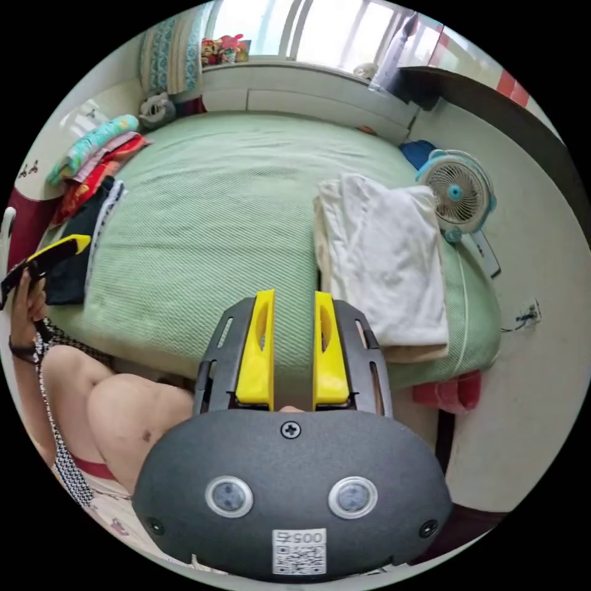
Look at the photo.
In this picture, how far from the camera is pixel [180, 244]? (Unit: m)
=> 0.324 m
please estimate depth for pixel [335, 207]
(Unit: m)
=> 0.273 m
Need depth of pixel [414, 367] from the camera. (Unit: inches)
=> 12.4 in
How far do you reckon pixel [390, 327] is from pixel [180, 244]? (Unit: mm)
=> 437 mm
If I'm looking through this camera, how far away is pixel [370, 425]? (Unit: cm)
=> 4.4 cm
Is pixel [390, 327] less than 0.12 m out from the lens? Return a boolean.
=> false
